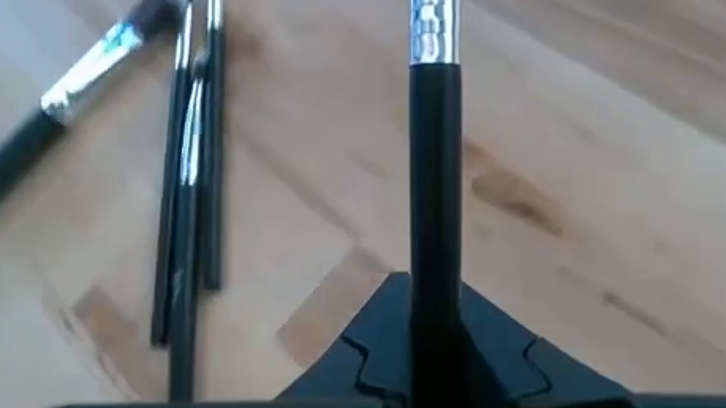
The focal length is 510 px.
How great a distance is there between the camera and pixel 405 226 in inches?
6.42

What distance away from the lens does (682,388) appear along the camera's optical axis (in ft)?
0.430

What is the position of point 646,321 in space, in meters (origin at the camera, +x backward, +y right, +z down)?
(-0.138, 0.078, 0.033)

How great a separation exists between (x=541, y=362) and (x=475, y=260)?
8.9 cm

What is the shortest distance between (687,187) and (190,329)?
0.522 ft

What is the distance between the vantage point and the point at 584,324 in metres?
0.142

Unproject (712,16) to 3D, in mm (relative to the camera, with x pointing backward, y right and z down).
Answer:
(-165, 116, -62)

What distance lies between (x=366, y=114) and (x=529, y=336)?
12.0cm

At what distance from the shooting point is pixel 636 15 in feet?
0.563

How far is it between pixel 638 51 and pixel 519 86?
0.040 metres

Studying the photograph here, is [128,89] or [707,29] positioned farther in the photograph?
[128,89]

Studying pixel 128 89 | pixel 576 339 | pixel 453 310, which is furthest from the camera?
pixel 128 89

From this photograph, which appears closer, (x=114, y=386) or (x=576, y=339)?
(x=576, y=339)

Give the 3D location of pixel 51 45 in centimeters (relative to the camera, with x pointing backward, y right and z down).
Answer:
(-23.1, -13.8, -7.1)

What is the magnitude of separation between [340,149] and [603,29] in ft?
0.325

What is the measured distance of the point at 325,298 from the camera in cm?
16.2

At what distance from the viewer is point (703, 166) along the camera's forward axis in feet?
0.490

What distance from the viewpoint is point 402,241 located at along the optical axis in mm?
163

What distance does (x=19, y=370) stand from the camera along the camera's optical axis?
17.7 cm

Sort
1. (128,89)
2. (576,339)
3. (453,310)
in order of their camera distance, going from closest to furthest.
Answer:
(453,310), (576,339), (128,89)

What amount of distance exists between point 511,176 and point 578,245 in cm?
2.9

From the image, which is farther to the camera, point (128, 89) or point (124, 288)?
point (128, 89)

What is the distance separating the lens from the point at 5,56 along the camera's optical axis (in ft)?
0.774
